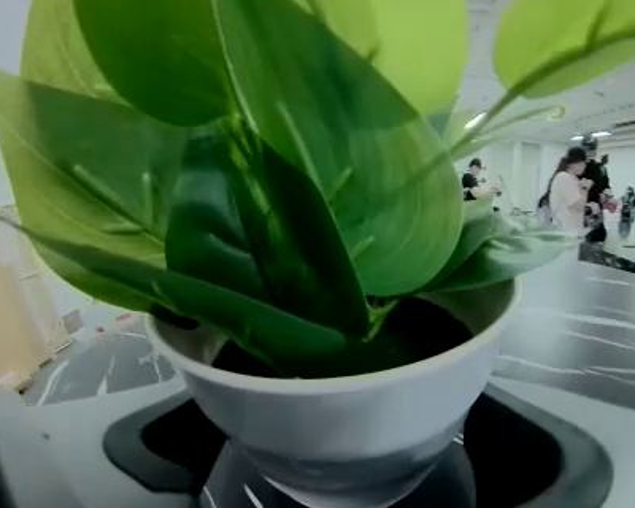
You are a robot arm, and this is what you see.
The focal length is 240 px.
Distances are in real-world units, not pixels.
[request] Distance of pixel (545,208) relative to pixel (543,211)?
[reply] 4 cm
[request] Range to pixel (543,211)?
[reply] 158 cm
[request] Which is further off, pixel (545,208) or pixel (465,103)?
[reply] pixel (465,103)
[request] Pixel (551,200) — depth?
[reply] 146 cm
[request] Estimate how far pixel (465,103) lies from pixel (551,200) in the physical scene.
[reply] 282 cm
